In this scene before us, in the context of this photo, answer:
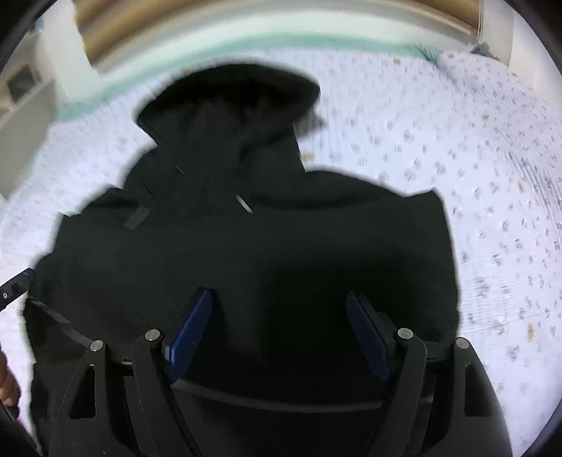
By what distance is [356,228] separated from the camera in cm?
15.4

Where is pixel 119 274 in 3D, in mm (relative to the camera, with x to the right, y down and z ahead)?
(-150, 40, 161)

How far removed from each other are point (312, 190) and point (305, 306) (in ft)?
0.32

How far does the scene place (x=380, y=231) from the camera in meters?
0.15

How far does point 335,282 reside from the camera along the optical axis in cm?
13.7

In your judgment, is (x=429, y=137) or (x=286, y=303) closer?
(x=286, y=303)

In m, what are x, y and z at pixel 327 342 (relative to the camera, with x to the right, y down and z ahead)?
(0.030, 0.069, 0.119)

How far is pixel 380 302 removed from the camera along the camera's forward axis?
0.12m

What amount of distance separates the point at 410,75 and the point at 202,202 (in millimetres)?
525

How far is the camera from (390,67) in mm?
353

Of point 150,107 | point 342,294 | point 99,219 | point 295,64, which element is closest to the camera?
point 342,294

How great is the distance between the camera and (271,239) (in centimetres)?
15.9

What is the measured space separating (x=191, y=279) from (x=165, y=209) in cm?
8.9

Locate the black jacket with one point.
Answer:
(263,246)

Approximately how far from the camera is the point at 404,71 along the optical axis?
0.34 m

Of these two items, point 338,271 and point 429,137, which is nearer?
point 338,271

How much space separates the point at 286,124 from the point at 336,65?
315 mm

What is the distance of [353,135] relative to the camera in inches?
9.99
